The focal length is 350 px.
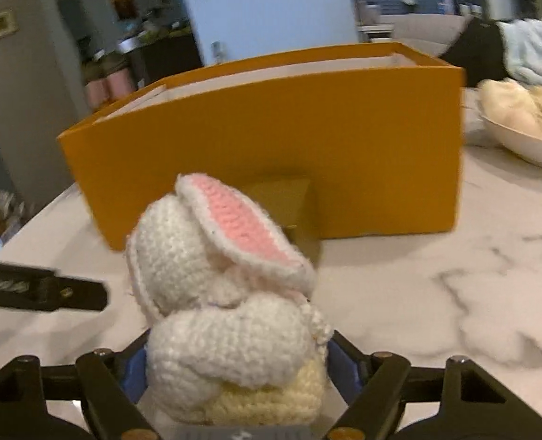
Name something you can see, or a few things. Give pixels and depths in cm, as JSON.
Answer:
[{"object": "orange box", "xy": [273, 147], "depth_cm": 22.1}, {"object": "crochet bunny", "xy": [224, 307], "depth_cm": 10.3}]

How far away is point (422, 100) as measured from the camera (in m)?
0.189

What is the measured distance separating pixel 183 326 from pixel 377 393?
0.058m

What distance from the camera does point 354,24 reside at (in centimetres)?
167.4

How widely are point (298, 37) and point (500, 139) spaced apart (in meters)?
1.733

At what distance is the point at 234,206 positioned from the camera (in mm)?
117

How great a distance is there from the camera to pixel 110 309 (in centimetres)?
23.3

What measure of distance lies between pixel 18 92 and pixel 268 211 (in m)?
2.506

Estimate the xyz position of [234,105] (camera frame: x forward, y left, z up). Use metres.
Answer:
(0.210, 0.022, 0.071)

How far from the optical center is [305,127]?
0.693 feet

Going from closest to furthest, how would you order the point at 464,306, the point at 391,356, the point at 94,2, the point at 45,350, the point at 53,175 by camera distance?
the point at 391,356
the point at 464,306
the point at 45,350
the point at 53,175
the point at 94,2

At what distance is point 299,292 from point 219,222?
1.33 inches

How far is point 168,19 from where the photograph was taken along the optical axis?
347.2 cm

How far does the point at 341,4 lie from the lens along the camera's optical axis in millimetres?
1622

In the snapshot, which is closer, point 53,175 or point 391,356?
point 391,356

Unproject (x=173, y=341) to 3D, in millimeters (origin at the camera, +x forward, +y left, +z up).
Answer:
(95, 28, -35)

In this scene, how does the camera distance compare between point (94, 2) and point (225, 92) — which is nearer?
point (225, 92)

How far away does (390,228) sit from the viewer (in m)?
0.241
